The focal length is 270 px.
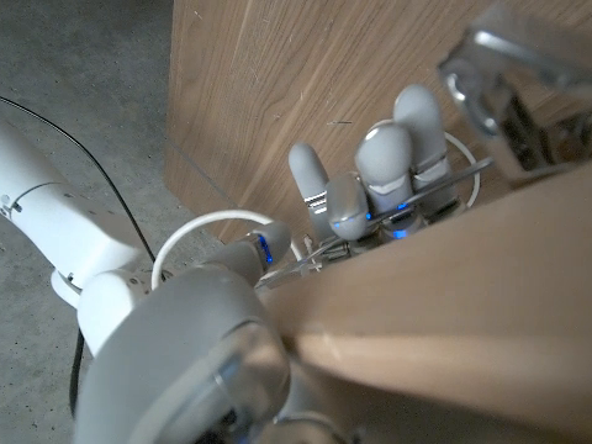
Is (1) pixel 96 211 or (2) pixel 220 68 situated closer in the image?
(1) pixel 96 211

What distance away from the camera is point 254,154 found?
1.665ft

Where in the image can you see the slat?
(524, 284)

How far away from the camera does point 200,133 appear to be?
56.9 cm

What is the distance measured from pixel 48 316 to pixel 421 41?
33.24 inches

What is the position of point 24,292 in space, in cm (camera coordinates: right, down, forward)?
(-58.4, 14.3, 64.7)

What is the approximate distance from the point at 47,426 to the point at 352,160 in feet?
2.517

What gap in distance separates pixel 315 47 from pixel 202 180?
45.1 centimetres

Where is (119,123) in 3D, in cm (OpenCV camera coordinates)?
(-51.0, -26.1, 85.7)

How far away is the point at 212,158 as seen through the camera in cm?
59.9

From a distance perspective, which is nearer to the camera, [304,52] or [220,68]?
[304,52]

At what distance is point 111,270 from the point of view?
28.0 centimetres

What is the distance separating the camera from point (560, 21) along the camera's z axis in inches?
7.45

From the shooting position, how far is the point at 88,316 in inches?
10.57

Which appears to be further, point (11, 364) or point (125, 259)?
point (11, 364)

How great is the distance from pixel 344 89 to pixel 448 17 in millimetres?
122

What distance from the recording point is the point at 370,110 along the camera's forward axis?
0.321 meters

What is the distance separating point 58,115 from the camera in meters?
0.797
